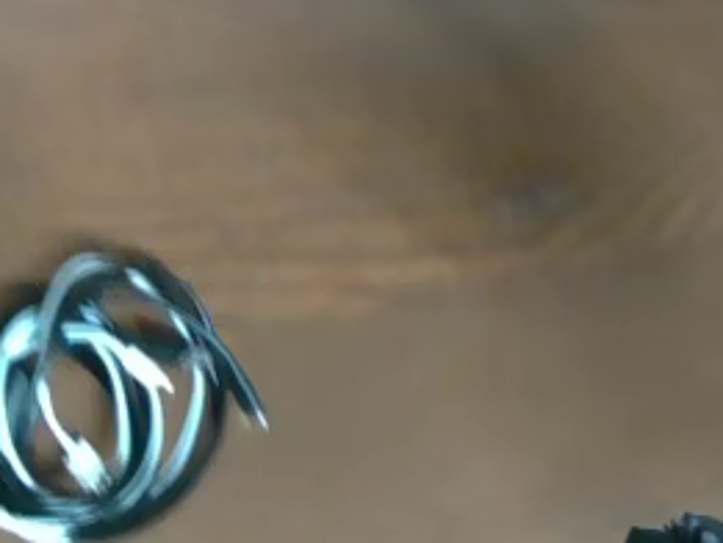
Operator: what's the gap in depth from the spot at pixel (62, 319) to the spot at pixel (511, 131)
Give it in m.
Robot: Estimated 0.245 meters.
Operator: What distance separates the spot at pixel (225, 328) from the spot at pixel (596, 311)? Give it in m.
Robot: Roughly 0.281 meters.
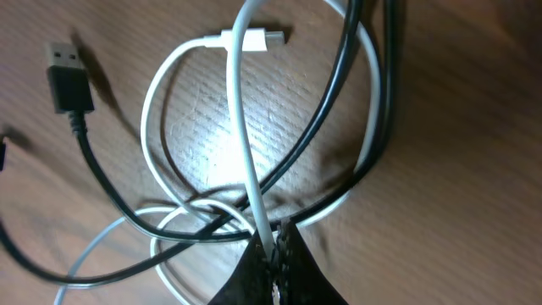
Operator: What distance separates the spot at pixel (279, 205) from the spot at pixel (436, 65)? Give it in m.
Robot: Roughly 0.086 meters.
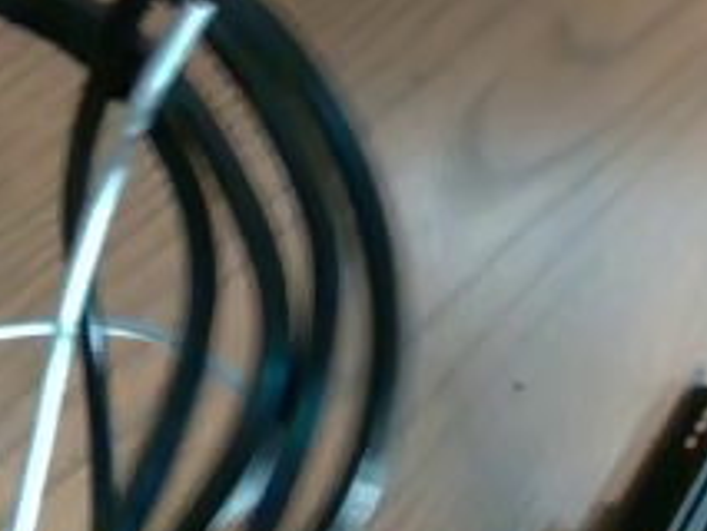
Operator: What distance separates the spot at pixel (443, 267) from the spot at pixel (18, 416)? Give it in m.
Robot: Roughly 0.167 meters.
